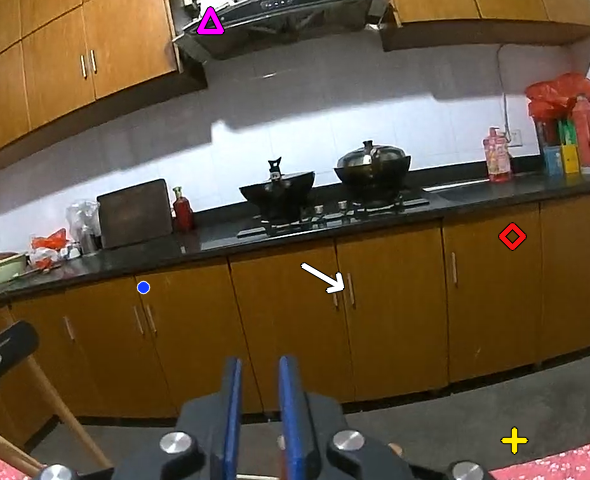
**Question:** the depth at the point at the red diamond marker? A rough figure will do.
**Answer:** 1.3 m

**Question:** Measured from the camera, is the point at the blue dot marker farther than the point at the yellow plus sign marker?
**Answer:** Yes

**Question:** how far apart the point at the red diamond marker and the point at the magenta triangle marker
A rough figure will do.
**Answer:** 1.4 m

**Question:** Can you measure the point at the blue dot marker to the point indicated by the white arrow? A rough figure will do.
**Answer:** 0.7 m

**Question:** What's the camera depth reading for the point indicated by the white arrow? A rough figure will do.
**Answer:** 1.3 m

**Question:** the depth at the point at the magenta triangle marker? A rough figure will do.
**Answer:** 1.3 m

